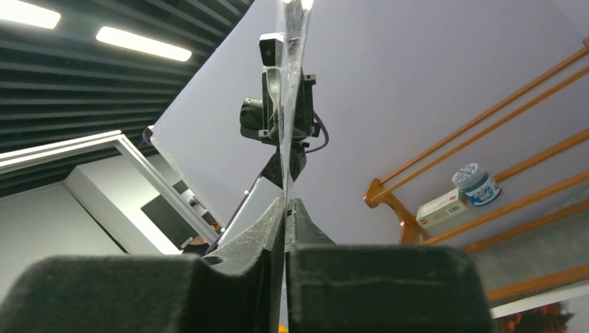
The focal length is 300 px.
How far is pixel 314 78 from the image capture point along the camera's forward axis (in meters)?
0.444

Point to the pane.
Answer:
(292, 28)

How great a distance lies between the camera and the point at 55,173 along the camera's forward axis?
3540 millimetres

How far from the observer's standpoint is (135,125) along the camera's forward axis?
393.9cm

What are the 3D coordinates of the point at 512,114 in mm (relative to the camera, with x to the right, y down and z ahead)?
(430, -103, 604)

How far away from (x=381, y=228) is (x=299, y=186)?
0.254 m

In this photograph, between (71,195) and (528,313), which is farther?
(71,195)

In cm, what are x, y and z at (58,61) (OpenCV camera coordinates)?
(-204.5, -88.0, 252.5)

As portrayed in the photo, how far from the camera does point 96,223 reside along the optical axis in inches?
144.84

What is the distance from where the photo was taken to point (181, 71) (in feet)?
12.014

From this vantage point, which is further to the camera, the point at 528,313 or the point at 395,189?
the point at 395,189

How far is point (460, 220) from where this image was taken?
2.173 ft

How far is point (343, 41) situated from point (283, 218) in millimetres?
711

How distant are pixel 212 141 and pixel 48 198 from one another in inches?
147.09

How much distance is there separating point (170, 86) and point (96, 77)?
91.8 centimetres

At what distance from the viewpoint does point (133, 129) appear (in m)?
3.960

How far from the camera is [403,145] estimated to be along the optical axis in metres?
0.754
